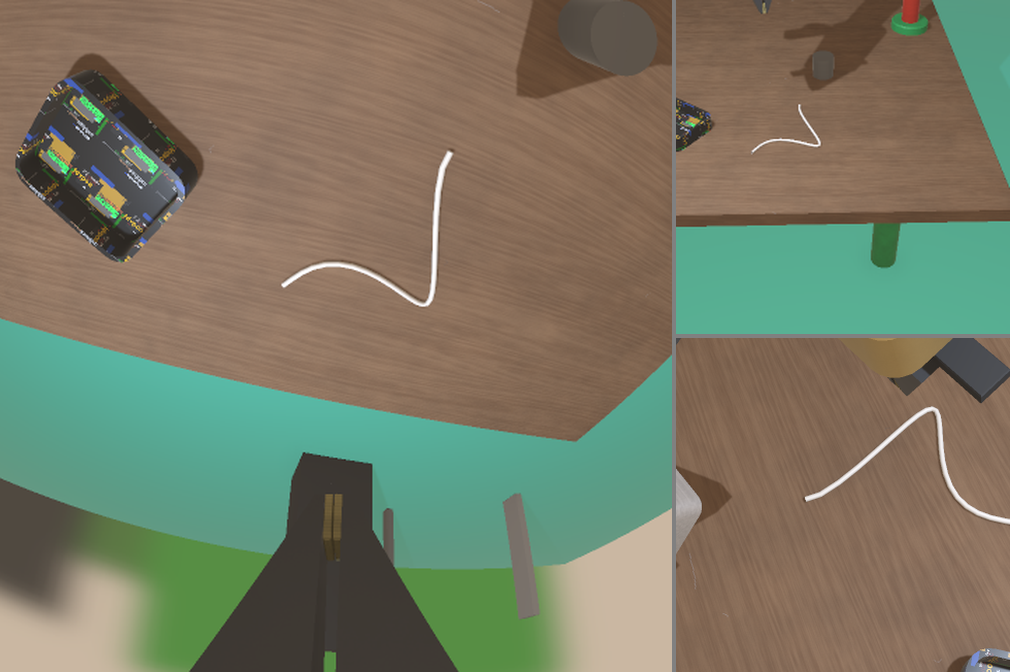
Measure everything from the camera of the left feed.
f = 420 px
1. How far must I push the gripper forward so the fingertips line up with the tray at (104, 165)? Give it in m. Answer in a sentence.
The axial distance from the jaws to the tray at (104, 165) is 0.202 m.
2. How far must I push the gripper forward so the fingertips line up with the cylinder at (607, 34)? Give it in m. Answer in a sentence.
The axial distance from the jaws to the cylinder at (607, 34) is 0.135 m.
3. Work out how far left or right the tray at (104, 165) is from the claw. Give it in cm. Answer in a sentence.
The horizontal offset in the image from the tool tip to the tray at (104, 165) is 17.9 cm left.
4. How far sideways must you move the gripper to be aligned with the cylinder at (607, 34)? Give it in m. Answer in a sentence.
The left/right gap between the gripper fingers and the cylinder at (607, 34) measures 0.138 m right.
